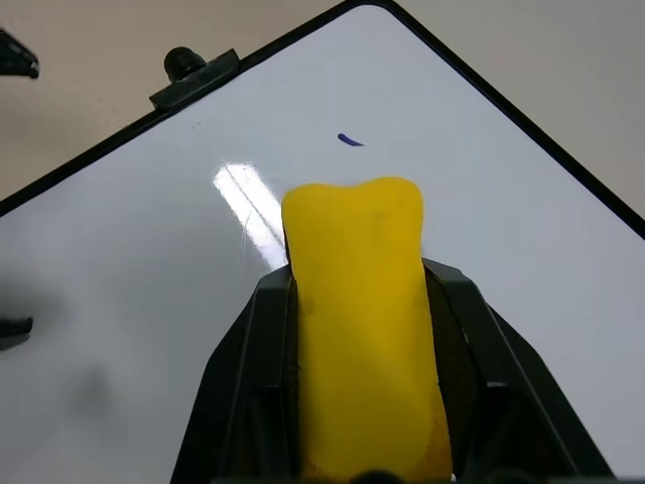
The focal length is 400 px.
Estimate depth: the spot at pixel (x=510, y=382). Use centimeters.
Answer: 6.1 cm
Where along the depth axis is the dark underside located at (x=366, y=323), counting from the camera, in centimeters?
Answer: 8.1 cm
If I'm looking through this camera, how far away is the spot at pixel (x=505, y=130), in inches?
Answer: 5.1 in
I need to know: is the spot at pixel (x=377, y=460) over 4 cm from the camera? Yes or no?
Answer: yes
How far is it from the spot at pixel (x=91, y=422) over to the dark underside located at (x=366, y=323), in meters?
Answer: 0.073 m
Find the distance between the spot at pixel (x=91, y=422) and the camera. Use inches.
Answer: 3.8 in
